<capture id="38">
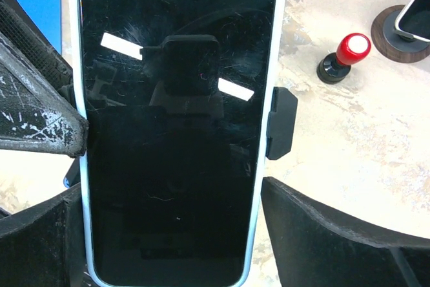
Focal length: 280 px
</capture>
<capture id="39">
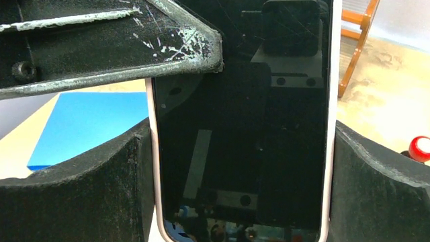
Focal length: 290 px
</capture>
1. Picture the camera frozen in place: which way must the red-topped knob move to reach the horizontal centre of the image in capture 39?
Left
